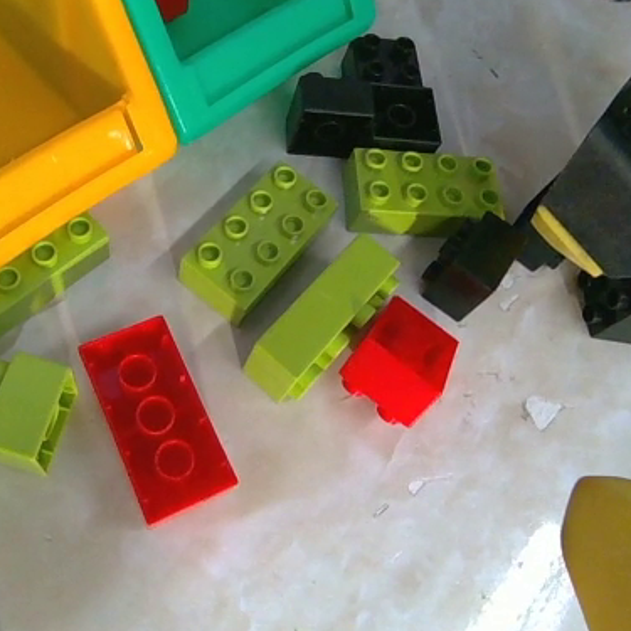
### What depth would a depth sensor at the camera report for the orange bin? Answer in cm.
approx. 28.9cm

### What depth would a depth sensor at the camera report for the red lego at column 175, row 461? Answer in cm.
approx. 21.7cm

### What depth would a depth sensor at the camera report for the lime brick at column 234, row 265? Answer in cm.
approx. 25.4cm

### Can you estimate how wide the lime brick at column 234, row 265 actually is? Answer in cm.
approx. 3.1cm

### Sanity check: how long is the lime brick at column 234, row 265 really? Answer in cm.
approx. 6.5cm

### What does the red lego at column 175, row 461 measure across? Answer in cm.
approx. 3.1cm

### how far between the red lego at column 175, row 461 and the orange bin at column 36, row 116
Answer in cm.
approx. 16.3cm

